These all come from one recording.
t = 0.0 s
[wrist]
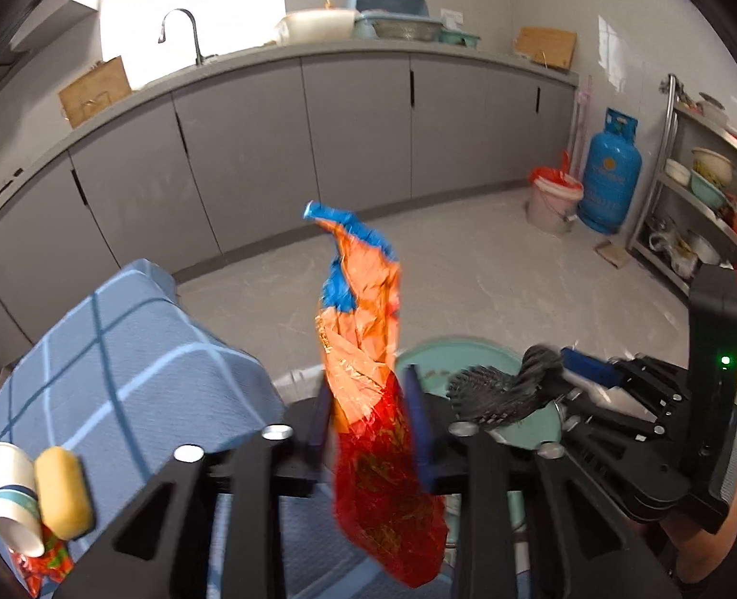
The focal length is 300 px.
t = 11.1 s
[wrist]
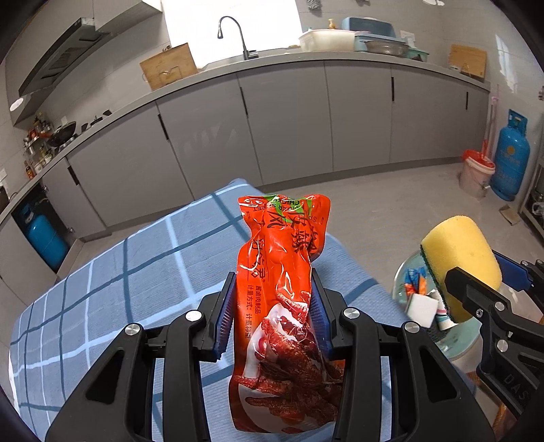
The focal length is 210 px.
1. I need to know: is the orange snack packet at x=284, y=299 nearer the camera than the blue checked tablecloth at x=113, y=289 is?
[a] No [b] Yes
[b] Yes
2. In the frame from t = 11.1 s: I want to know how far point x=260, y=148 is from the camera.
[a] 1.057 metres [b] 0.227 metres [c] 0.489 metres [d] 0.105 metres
[a] 1.057 metres
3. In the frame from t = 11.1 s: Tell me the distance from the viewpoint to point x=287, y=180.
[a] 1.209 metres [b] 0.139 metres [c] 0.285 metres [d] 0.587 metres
[a] 1.209 metres
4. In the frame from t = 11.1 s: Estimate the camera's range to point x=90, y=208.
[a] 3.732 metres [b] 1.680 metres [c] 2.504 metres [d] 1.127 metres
[d] 1.127 metres
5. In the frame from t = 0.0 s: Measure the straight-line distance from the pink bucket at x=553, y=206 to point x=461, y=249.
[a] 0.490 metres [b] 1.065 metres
[a] 0.490 metres
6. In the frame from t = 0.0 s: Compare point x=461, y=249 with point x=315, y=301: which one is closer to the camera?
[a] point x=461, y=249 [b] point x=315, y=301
[b] point x=315, y=301
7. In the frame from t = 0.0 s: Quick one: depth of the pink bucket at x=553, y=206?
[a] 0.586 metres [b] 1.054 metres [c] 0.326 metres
[b] 1.054 metres
